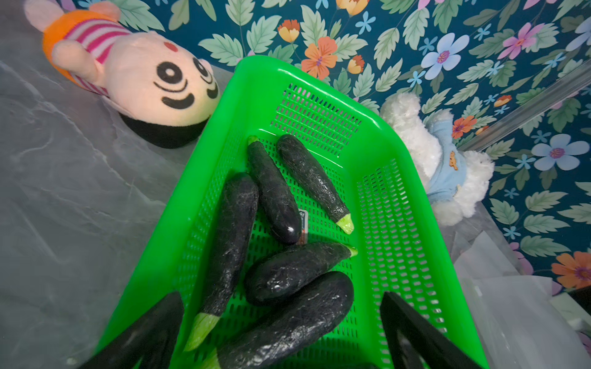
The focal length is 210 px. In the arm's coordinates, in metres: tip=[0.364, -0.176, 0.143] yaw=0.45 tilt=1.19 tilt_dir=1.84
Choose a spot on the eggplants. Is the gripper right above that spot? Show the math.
Eggplants: pixel (288, 322)
Where the gripper would land: (227, 332)
Offset right in the picture ≈ 0.041 m
Offset up in the picture ≈ 0.005 m
Picture right, in the arm's axes = (cos(yaw), sin(yaw)) = (cos(0.45), sin(0.45)) = (0.900, 0.435)
Picture up, in the arm's axes = (-sin(yaw), cos(yaw)) = (-0.435, 0.900)
Move = offset right * picture right + offset up * picture up = 0.041 * (0.900, 0.435) + 0.005 * (-0.435, 0.900) = (0.035, 0.022) m
New position = tip + move = (0.364, -0.176) + (0.035, 0.022) = (0.399, -0.154) m
Distance to move = sqrt(0.035^2 + 0.022^2) = 0.041 m
Lined up (within 0.02 m)? 0.041 >= 0.02, so no
